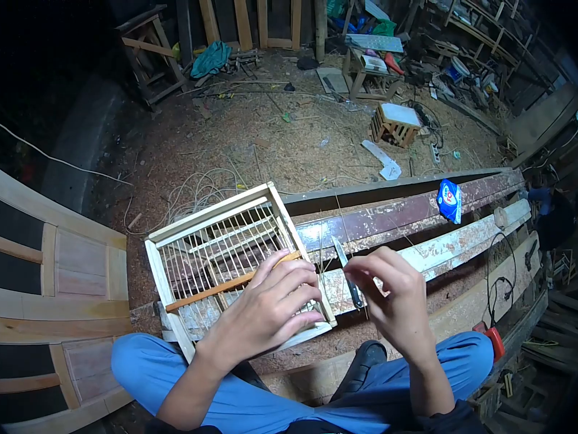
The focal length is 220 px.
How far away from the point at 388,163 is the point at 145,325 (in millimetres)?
1869

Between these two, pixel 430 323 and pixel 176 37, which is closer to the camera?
pixel 430 323

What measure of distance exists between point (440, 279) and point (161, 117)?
7.643 ft

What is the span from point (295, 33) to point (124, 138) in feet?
6.352

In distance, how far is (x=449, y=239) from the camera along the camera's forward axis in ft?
2.245

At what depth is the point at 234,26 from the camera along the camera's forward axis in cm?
157.7

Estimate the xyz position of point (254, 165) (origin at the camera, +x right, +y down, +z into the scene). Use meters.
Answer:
(-0.214, -0.324, 1.361)

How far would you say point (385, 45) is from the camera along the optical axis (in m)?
1.644

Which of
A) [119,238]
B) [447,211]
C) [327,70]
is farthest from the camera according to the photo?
[327,70]

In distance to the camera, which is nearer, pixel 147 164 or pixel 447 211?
pixel 447 211

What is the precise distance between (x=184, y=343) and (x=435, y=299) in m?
1.209

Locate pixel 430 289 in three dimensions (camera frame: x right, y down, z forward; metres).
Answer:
(0.759, 0.377, 0.962)

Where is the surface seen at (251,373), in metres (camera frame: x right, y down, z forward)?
(-0.098, 0.442, 0.509)

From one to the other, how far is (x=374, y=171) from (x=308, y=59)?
133.2 centimetres

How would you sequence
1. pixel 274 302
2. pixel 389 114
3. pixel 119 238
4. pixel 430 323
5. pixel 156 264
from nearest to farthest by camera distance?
pixel 274 302
pixel 156 264
pixel 430 323
pixel 119 238
pixel 389 114

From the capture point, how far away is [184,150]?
140.4 cm

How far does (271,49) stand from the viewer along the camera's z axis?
68.57 inches

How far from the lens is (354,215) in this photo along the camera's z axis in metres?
0.676

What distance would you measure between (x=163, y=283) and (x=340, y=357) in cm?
55.6

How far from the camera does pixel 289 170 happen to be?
1352 mm

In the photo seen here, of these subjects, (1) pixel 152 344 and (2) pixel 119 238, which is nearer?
(1) pixel 152 344

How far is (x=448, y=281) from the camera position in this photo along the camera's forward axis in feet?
3.247

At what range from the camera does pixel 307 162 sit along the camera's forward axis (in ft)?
4.555
